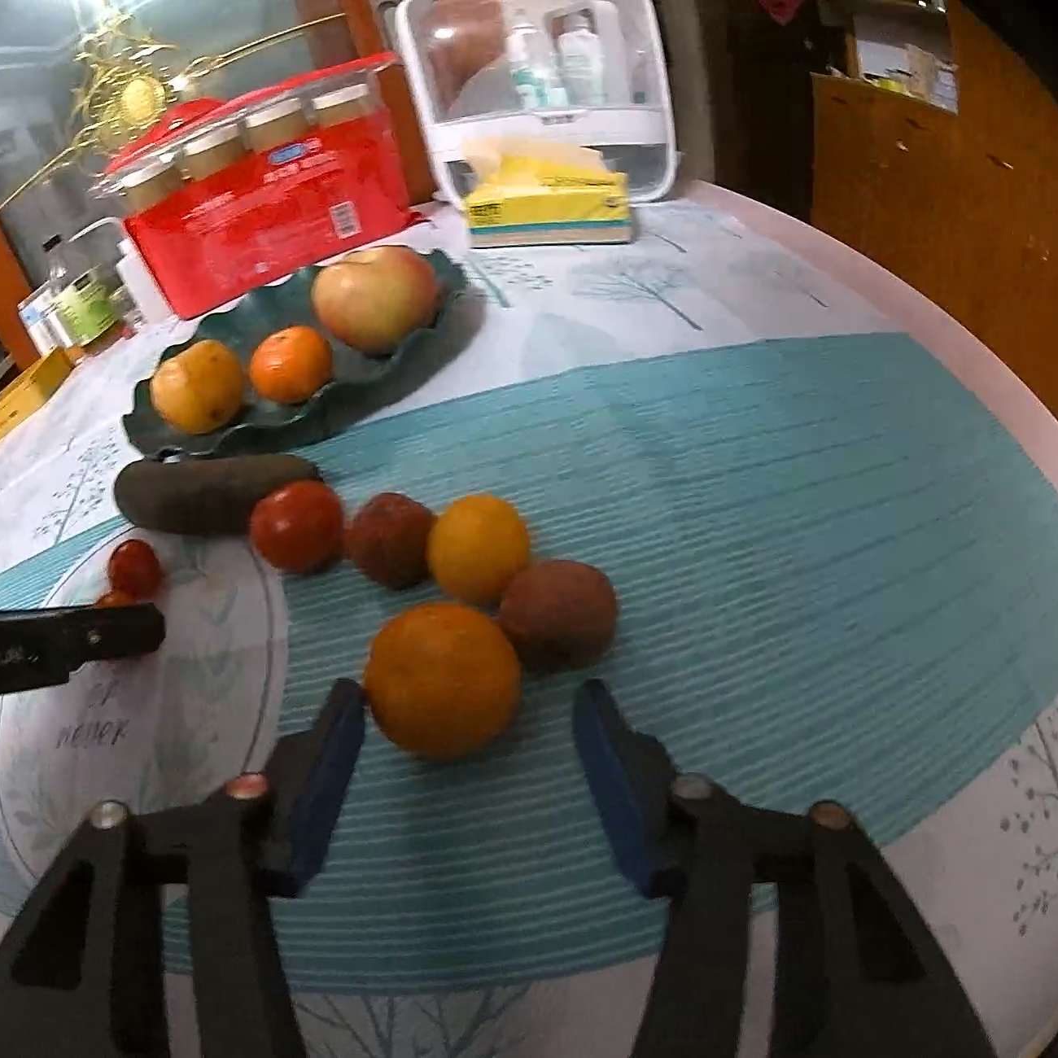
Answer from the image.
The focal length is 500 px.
<question>Is a finger opening of 2.1 in wide enough for the red tomato @ (296, 526)?</question>
<answer>yes</answer>
<question>Picture-wise, is the red tomato @ (296, 526) up or down from the apple @ (382, 291)?</question>
<answer>down</answer>
<question>For the small orange @ (292, 361) to end up horizontally centred in the image, which way sideways does it need to move?</question>
<answer>right</answer>
<question>On the screen, to get to the small orange @ (292, 361), which vertical direction does the red tomato @ (296, 526) need to take?</question>
<answer>up</answer>
<question>camera fixed. does the red tomato @ (296, 526) move left or right to get centred horizontally?</question>
<answer>right</answer>
